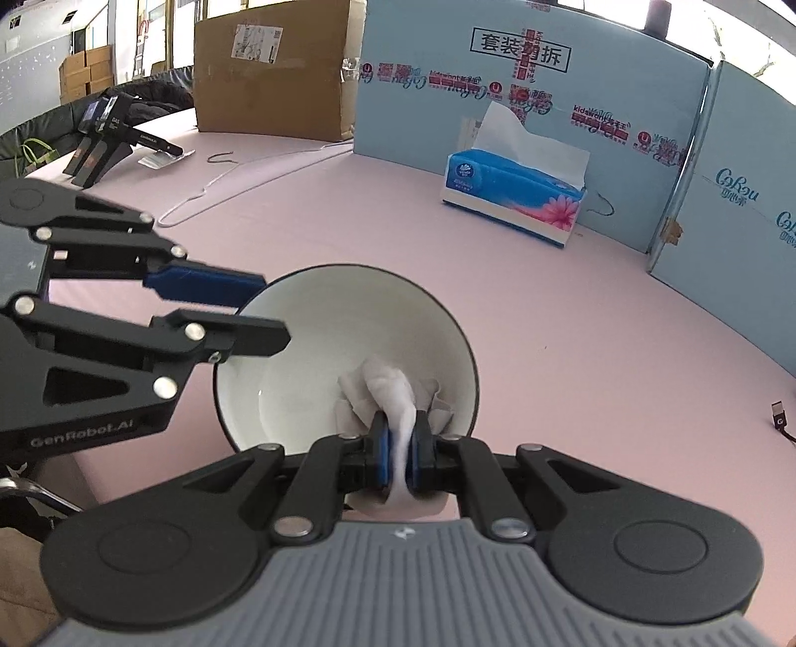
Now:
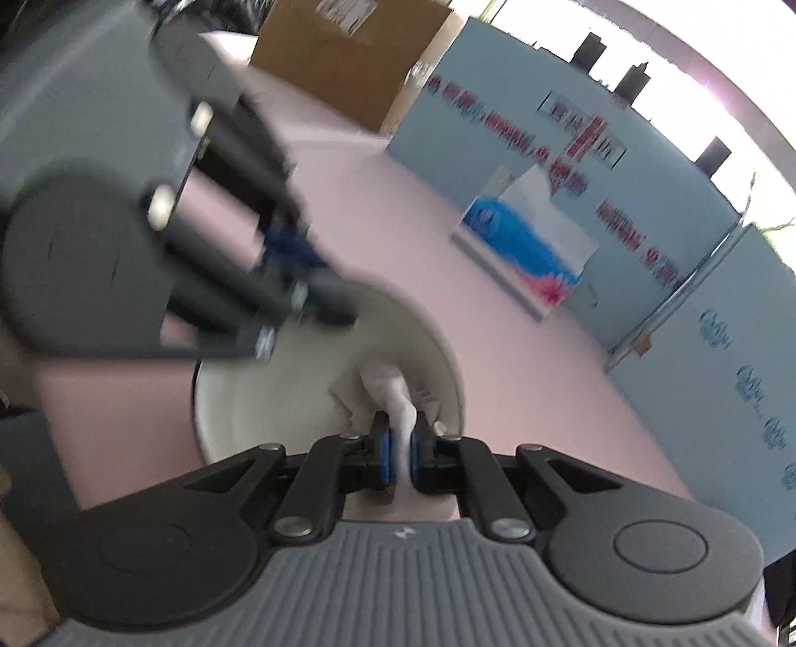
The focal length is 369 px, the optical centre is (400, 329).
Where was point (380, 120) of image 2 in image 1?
[337, 128]
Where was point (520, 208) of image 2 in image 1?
[496, 149]
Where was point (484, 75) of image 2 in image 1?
[407, 42]
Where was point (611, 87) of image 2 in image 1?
out of view
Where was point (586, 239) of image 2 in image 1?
[574, 150]
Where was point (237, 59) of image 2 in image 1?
[184, 133]
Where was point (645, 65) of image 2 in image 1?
out of view
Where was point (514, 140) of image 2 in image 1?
[463, 89]
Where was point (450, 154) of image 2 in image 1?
[413, 128]
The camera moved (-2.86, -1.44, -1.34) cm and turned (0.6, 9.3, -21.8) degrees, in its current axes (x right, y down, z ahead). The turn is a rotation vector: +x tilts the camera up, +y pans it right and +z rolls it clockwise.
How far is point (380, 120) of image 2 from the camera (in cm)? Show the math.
In image 1: (337, 128)
Lens distortion: too large to triangulate
Depth by eye ~ 59.5 cm
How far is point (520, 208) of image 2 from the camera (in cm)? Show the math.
In image 1: (496, 149)
Lens distortion: too large to triangulate
Depth by eye ~ 43.5 cm
